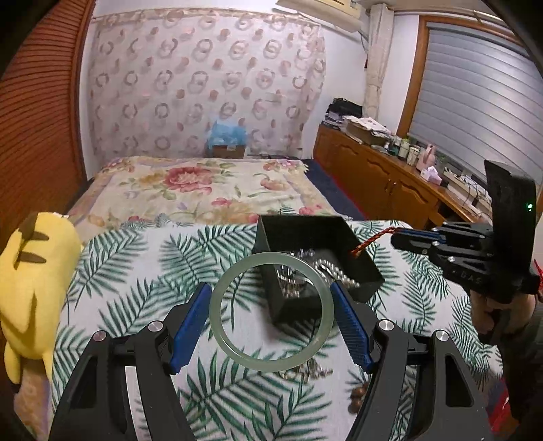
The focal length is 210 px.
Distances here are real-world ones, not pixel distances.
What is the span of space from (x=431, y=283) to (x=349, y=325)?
349 mm

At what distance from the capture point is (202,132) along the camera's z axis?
1754mm

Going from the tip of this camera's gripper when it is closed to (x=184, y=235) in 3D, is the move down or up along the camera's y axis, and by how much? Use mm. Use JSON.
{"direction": "up", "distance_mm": 27}

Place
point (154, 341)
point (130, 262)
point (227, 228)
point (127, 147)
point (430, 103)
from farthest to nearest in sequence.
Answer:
1. point (127, 147)
2. point (430, 103)
3. point (227, 228)
4. point (130, 262)
5. point (154, 341)

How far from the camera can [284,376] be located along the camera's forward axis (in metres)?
0.170

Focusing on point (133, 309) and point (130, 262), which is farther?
point (130, 262)

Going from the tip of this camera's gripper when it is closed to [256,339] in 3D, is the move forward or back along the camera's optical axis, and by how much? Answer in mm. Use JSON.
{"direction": "forward", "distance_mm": 68}

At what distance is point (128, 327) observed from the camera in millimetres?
170

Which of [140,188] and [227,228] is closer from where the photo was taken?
[227,228]

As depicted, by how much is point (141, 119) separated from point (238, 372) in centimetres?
206.8

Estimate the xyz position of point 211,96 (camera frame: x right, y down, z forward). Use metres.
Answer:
(-0.551, -1.229, 1.570)

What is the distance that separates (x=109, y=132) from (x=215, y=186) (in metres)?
1.467

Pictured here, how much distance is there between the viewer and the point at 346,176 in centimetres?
178.8

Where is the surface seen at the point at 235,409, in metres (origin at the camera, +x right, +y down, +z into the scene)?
(-0.033, 0.161, 0.135)

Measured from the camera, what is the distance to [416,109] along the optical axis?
1.352 m

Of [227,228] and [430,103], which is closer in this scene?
[227,228]

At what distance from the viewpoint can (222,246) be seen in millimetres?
295

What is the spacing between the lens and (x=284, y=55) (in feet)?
4.810

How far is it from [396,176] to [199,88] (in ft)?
5.910

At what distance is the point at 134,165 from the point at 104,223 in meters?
0.559

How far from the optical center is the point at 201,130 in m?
1.735

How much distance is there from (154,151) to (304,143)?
1.580 meters

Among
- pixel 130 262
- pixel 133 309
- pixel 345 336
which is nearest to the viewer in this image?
pixel 345 336

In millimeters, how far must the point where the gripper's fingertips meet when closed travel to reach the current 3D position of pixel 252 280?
134

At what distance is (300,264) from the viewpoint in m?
0.124

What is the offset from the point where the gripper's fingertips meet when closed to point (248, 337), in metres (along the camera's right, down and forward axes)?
(-0.024, 0.077, 0.068)

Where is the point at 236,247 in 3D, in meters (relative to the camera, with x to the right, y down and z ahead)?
(-0.051, 0.024, 0.299)
